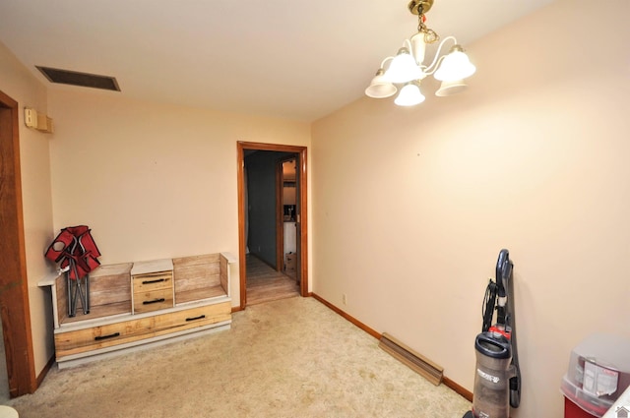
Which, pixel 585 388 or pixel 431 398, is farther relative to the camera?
pixel 431 398

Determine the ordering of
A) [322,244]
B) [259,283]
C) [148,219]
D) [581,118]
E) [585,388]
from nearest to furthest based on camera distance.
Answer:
[585,388] < [581,118] < [148,219] < [322,244] < [259,283]

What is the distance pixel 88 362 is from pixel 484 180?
364 centimetres

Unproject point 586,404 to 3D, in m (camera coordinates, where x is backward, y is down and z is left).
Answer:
(-1.17, 0.84, -1.16)

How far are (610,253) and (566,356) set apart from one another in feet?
2.04

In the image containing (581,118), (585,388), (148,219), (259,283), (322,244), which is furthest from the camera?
(259,283)

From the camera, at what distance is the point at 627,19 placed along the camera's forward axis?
4.09ft

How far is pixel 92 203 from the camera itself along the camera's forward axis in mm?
2807

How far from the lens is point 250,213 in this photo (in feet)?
22.3

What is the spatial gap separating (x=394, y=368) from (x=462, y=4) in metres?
2.65

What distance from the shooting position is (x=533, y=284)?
5.37 ft

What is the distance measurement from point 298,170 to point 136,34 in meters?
2.53

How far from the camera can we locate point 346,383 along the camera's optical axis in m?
2.19

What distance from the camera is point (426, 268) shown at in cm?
229

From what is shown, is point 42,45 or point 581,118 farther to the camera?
point 42,45

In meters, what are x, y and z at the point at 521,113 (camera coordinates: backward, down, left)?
(-1.64, -0.58, -1.25)

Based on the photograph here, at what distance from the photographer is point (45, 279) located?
2277 millimetres

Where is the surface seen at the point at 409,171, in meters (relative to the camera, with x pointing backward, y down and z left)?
(-2.41, -0.33, -0.84)

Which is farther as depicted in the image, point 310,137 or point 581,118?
point 310,137

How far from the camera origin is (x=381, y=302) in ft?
9.14

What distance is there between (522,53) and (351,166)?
70.1 inches

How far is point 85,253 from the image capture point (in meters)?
2.55

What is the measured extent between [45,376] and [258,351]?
174cm
